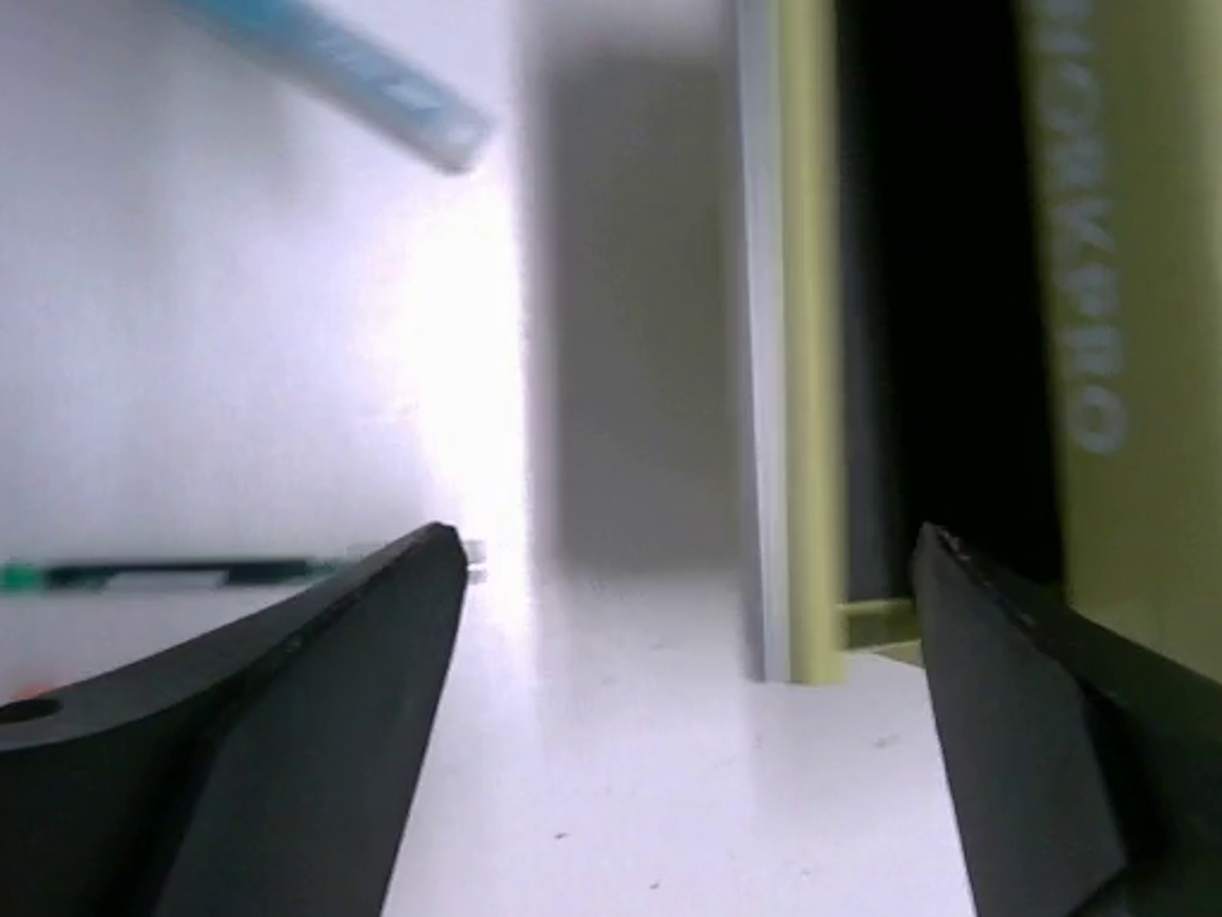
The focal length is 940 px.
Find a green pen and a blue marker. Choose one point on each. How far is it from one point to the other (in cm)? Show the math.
Green pen: at (163, 571), depth ≈ 29.4 cm
Blue marker: at (321, 46), depth ≈ 31.0 cm
Offset across the image ≈ 17.9 cm
Depth offset = 31.0 − 29.4 = 1.6 cm
Distance = √(offset across the image² + depth offset²) = √(17.9² + 1.6²) = 18.0 cm
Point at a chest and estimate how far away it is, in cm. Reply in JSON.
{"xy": [1180, 266], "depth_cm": 21.8}
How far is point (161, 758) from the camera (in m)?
0.070
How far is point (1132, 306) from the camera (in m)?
0.232
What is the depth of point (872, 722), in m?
0.398
